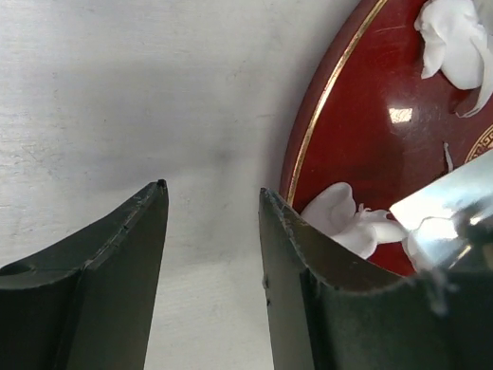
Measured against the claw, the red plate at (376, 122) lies right.
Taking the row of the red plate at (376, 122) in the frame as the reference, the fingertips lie below it.
